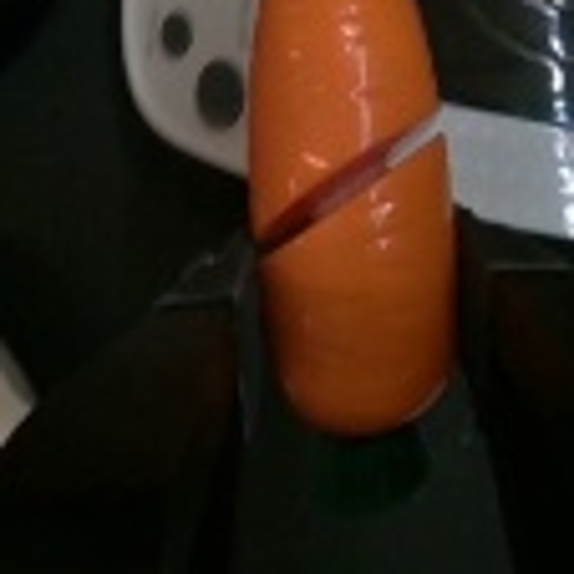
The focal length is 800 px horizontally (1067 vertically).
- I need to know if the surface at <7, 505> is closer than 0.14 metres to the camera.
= yes
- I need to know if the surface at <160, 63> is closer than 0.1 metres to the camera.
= no
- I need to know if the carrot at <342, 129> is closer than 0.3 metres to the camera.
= yes
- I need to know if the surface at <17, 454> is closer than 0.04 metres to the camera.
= no
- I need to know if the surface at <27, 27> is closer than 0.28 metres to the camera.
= yes
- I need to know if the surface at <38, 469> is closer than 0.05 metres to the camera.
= no
